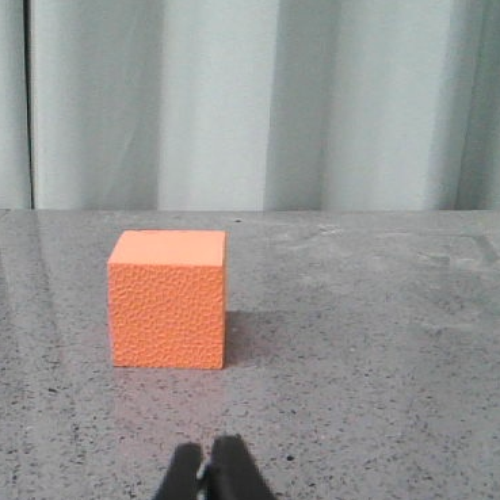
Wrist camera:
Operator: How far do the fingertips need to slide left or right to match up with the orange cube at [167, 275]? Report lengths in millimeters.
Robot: 25mm to the left.
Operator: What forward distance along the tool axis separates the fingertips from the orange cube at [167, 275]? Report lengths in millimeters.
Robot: Approx. 222mm.
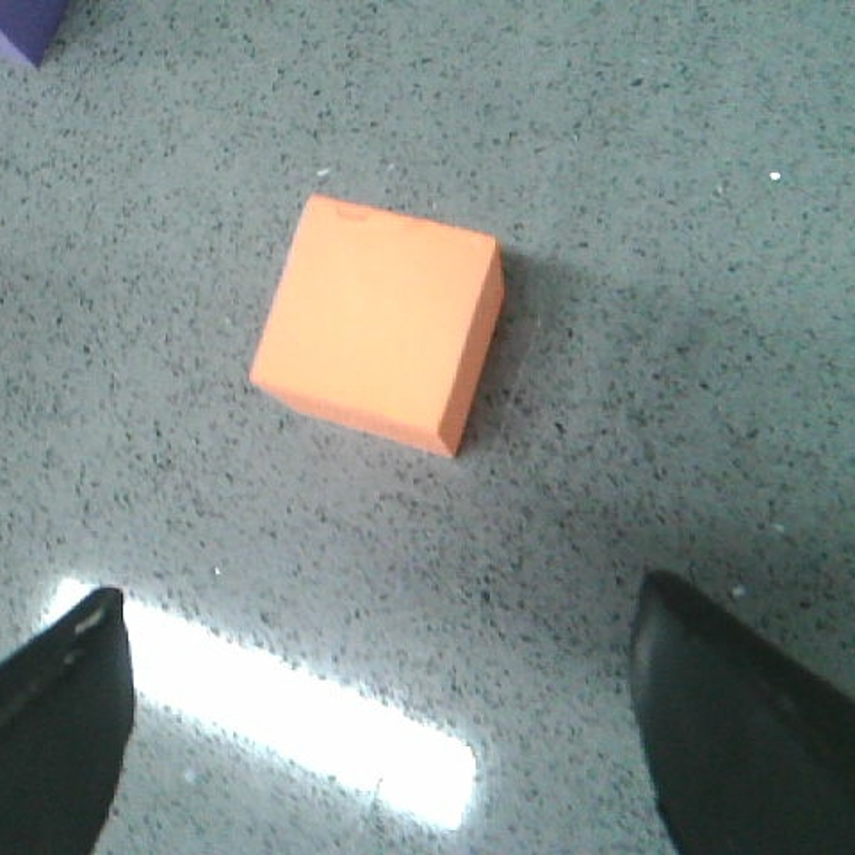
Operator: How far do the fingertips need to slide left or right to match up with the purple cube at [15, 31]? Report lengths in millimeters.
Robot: 145mm to the left.
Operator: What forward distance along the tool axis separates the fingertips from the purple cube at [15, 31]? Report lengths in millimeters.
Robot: Approx. 269mm.
